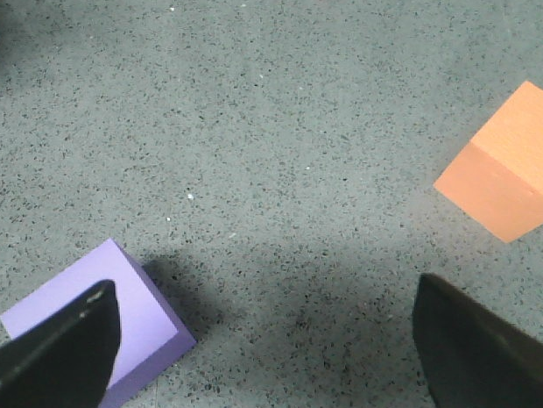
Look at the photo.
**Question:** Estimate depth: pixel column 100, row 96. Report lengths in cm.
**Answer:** Roughly 32.0 centimeters from the viewpoint.

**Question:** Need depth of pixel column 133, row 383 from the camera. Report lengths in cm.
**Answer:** 22.1 centimeters, roughly.

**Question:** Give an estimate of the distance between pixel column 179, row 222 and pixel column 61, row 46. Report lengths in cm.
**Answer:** Estimated: 17.8 centimeters.

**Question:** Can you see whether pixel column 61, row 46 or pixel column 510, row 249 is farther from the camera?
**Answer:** Pixel column 61, row 46 lies farther out.

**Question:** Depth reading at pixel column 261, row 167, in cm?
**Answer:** Roughly 30.2 centimeters from the viewpoint.

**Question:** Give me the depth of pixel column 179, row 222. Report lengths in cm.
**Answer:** It's 28.5 centimeters away.

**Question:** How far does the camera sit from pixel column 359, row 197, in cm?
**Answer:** It's about 29.5 centimeters away.

